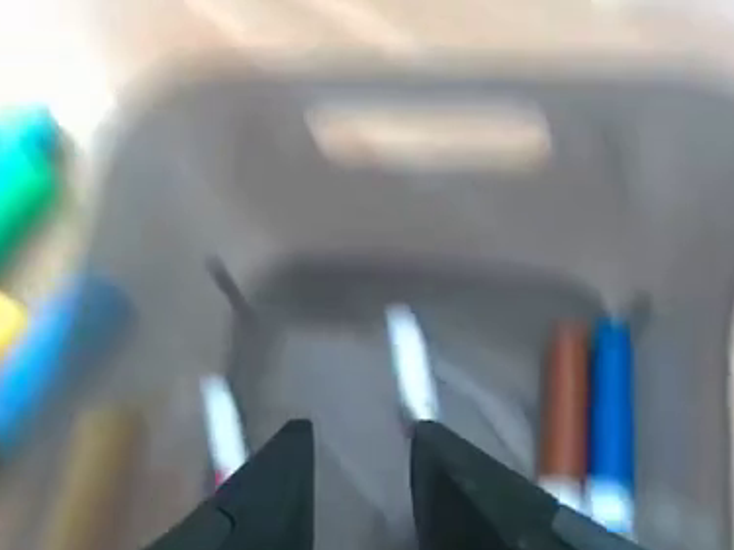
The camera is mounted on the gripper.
- does the gripper need to shift left to line up with the blue marker located at (611, 453)
- No
- How far past the fingertips, in the pointing direction, is the blue marker located at (611, 453)?
- 2.0 in
